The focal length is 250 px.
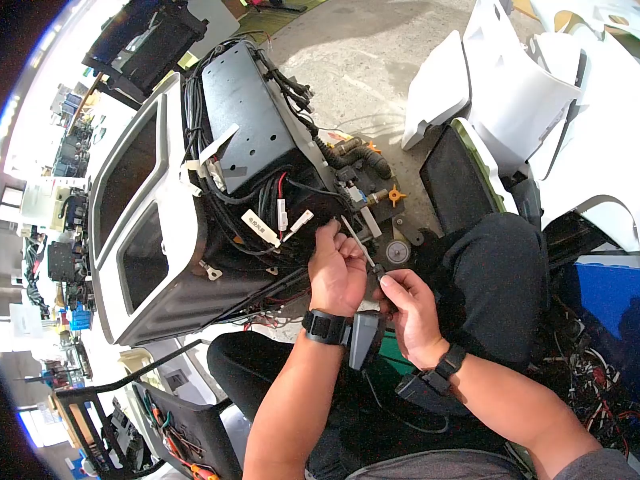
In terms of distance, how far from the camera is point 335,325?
10.54 inches

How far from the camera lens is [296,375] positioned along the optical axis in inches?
9.96

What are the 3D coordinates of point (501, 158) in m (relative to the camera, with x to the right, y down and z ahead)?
(0.406, -0.197, 0.435)

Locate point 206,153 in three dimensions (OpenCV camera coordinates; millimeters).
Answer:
(-124, -92, 233)

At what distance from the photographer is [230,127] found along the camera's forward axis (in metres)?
0.240

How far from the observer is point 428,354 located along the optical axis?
24.4 centimetres

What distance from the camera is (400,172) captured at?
0.783m

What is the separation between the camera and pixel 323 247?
0.297 m

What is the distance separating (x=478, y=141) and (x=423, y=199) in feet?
1.107

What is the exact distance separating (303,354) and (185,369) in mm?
1109

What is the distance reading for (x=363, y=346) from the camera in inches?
9.80

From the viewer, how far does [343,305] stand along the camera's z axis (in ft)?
0.920

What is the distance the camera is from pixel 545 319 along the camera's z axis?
1.226 feet

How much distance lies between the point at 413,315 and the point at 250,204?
21.1 centimetres

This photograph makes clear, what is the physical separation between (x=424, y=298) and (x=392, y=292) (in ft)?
0.142

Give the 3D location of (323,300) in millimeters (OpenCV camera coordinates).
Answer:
(3, 70, 283)

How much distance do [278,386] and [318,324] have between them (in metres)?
0.096
